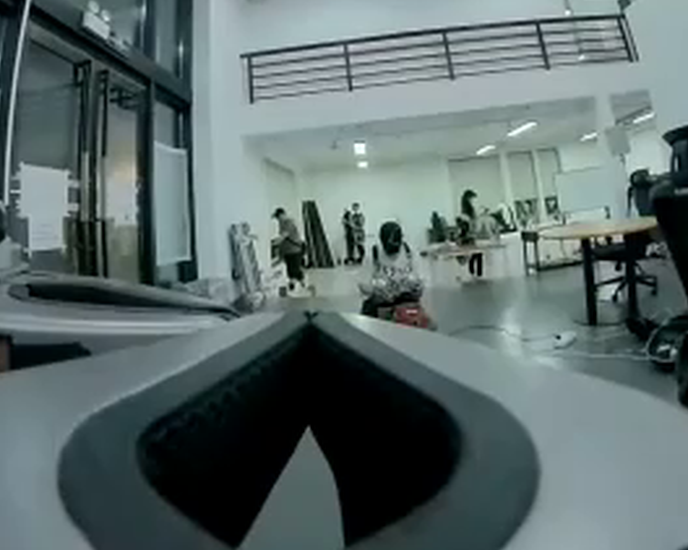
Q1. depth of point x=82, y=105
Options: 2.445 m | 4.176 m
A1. 2.445 m

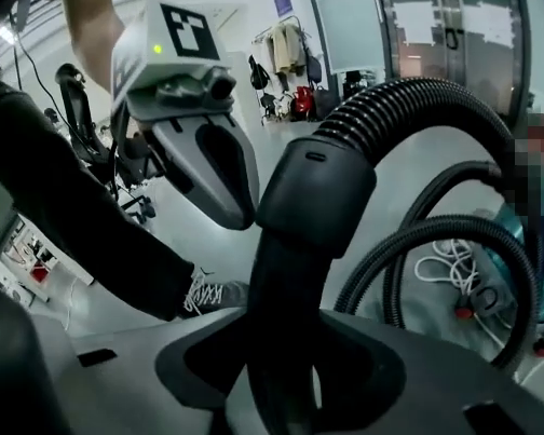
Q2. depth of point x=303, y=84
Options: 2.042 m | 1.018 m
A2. 2.042 m

